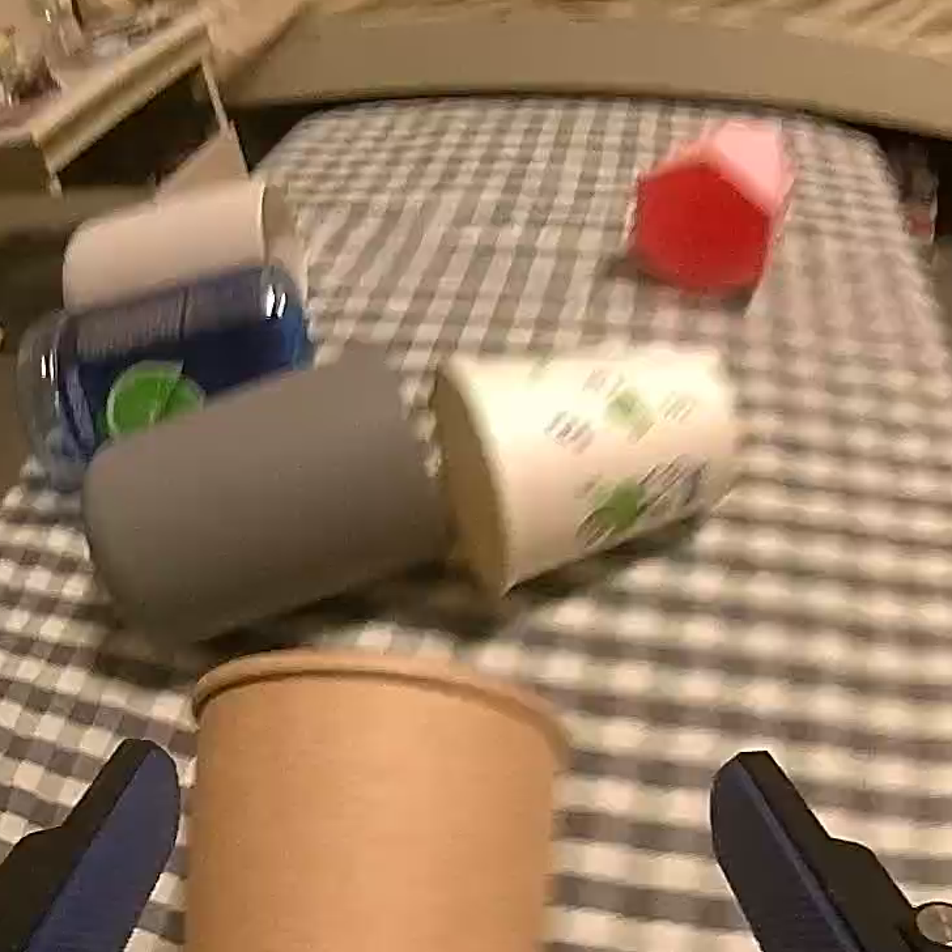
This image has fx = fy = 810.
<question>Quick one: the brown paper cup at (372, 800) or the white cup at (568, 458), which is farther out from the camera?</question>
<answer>The white cup lies farther out.</answer>
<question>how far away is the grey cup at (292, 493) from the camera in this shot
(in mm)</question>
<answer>220 mm from the camera.</answer>
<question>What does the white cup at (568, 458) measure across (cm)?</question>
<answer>It measures about 5.8 cm.</answer>
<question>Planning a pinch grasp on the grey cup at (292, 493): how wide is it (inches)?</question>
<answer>It's about 2.6 in across.</answer>
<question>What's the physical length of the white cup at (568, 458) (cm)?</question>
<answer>Maybe 9.0 cm.</answer>
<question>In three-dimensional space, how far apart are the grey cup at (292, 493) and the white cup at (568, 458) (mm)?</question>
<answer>I'd say 76 mm.</answer>
